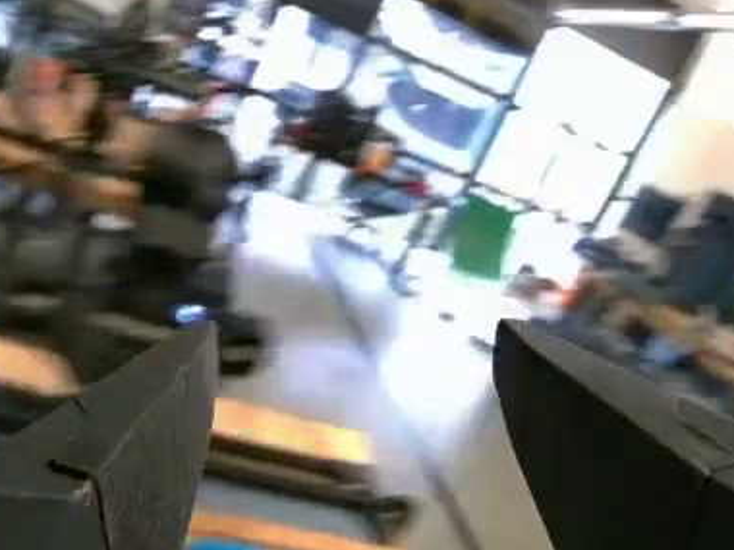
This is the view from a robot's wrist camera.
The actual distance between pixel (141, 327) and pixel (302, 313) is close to 331 cm.
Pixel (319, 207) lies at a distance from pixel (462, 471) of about 273 cm.
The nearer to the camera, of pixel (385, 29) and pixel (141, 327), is pixel (141, 327).
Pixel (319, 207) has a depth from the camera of 507 cm.
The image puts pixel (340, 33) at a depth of 464 cm.
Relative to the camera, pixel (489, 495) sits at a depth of 282 cm.
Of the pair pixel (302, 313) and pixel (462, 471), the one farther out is pixel (302, 313).
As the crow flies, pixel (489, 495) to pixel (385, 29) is 340 cm.
